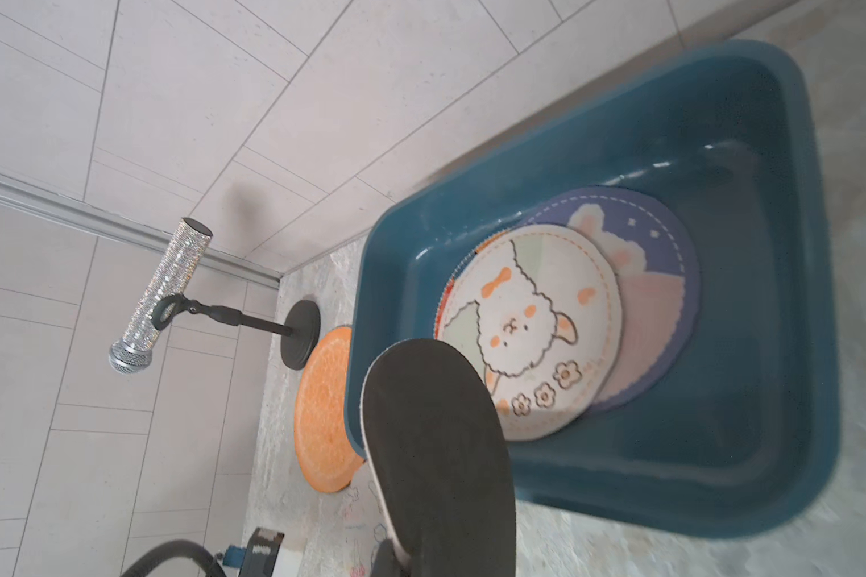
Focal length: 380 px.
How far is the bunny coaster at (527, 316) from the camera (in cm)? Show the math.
True span ≈ 17.3 cm
Edge pixels: (483, 244), (592, 400)
Apparent span = √((592 - 483)² + (400 - 244)²) = 190 px
Depth = focal length × true span / apparent span = 380 × 17.3 / 190 = 34.6 cm
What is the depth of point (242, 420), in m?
0.793
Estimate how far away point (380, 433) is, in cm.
11.6
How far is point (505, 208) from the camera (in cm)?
36.7
